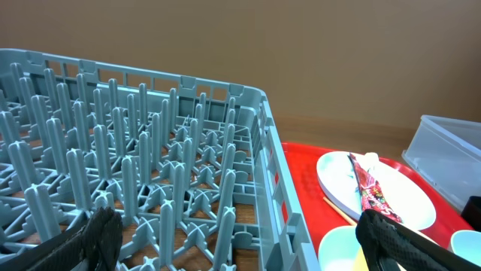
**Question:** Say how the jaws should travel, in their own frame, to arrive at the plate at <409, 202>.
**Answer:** Move the gripper 0.279 metres right, 0.202 metres down and 0.240 metres forward.

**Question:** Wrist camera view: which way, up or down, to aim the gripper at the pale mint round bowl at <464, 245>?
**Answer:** The gripper should go down.

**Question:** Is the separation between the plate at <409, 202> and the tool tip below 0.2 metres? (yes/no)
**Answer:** no

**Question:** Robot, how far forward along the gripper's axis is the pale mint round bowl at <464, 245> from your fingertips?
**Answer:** Around 0.142 metres forward.

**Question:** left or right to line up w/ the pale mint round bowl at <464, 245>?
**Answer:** Right for the pale mint round bowl at <464, 245>.

